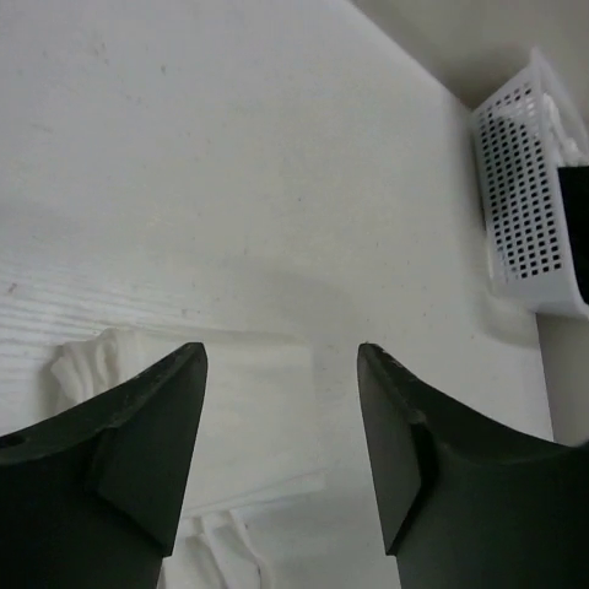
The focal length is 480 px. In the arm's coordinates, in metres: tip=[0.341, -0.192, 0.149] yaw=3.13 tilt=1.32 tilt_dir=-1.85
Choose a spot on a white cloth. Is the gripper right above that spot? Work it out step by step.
White cloth: pixel (258, 454)
Spot straight below the gripper: (92, 394)
Error right in the image ≈ 0.111 m
Error up in the image ≈ -0.028 m
Image right, in the arm's axes = (cos(yaw), sin(yaw)) = (cos(3.13), sin(3.13)) = (-1.000, 0.012)
Image up, in the arm's axes = (-sin(yaw), cos(yaw)) = (-0.012, -1.000)
Move = error right × image right + error up × image up = 0.111 × (-1.000, 0.012) + (-0.028) × (-0.012, -1.000) = (-0.111, 0.029) m
New position = tip + move = (0.341, -0.192) + (-0.111, 0.029) = (0.230, -0.163) m
Length of the move = √((-0.111)² + 0.029²) = 0.115 m
Lined up (within 0.02 m)? 0.115 ≥ 0.02, so no
